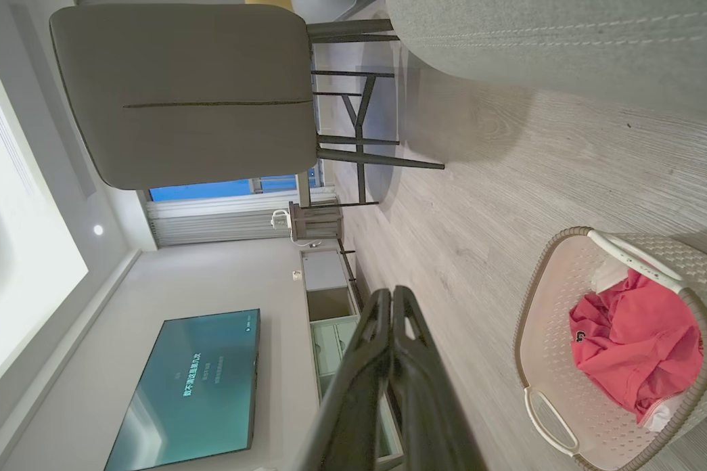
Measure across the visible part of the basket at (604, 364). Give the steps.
True span ≈ 32.2 cm
Edge pixels: (548, 440), (691, 248)
Apparent span = √((691 − 548)² + (440 − 248)²) = 239 px
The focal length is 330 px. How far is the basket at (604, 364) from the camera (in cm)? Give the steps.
Depth = focal length × true span ÷ apparent span = 330 × 32.2 ÷ 239 = 44.5 cm
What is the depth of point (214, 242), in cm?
399.7
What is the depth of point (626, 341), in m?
0.435
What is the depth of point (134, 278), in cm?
340.9
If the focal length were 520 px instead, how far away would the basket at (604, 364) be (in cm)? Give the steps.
Depth = focal length × true span ÷ apparent span = 520 × 32.2 ÷ 239 = 70.1 cm
